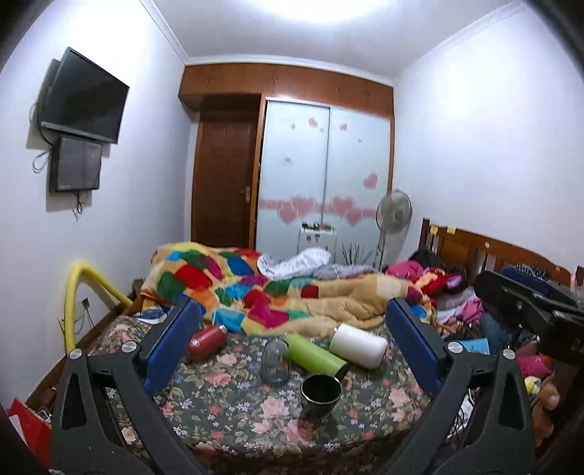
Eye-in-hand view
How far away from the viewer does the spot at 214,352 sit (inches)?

19.0 inches

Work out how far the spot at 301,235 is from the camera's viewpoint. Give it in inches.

81.8 inches

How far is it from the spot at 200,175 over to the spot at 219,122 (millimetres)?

764 millimetres

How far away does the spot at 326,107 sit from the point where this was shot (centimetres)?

215.5 centimetres

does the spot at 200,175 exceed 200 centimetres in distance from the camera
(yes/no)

yes

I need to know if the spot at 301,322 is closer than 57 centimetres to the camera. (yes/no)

no

